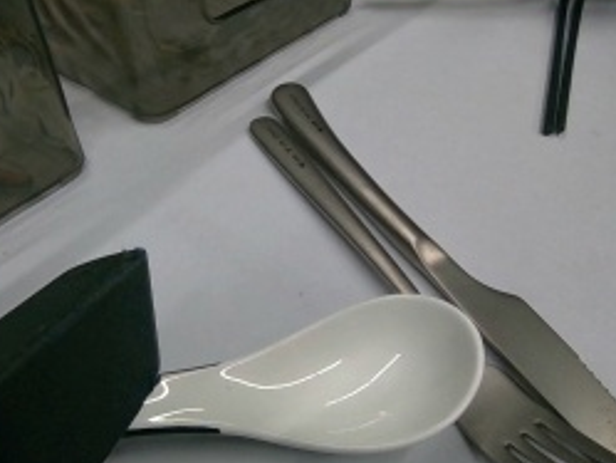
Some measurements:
Input: The spot at pixel x=557, y=164 from the spot at pixel x=451, y=214, distance, in millimetres?
Output: 62
Input: So which is further, the steel knife at x=439, y=266 or the white ceramic spoon at x=340, y=375?
Output: steel knife
Input: The spot at pixel x=243, y=95 is how far from the camera, in millimetres?
Output: 247
Input: Give me the range from the camera to the spot at pixel x=451, y=214. [millimetres]
Output: 201
Input: Is the spot at pixel x=538, y=85 more in the foreground than the spot at pixel x=597, y=328?
Output: no
Input: which one closer to camera, the spot at pixel x=43, y=315 or the spot at pixel x=557, y=164?
Output: spot at pixel x=43, y=315
Input: the depth at the spot at pixel x=505, y=211, in millimetres?
Output: 203
